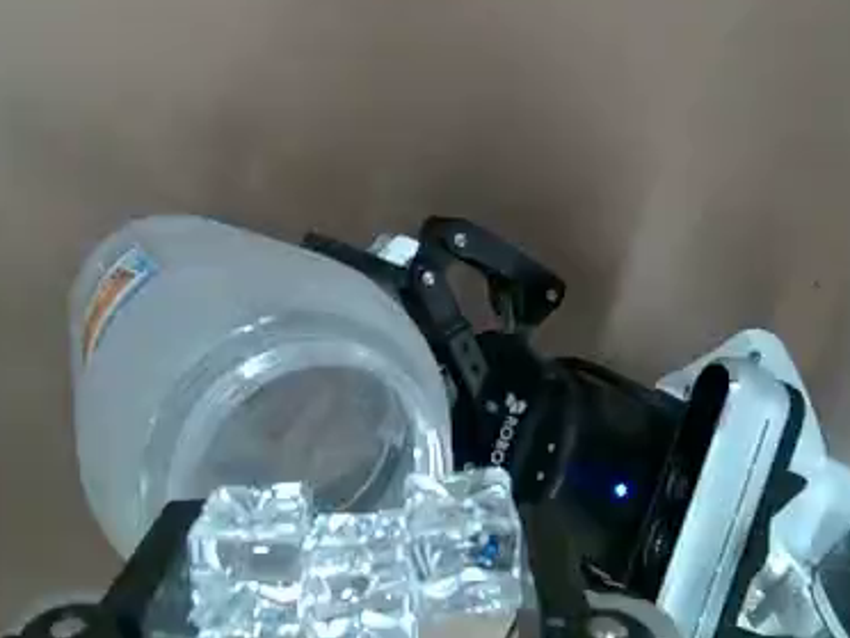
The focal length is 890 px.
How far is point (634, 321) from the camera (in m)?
0.50
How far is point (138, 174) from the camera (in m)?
0.39
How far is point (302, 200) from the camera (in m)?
0.42
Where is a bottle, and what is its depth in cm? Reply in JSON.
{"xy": [238, 362], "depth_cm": 17.8}
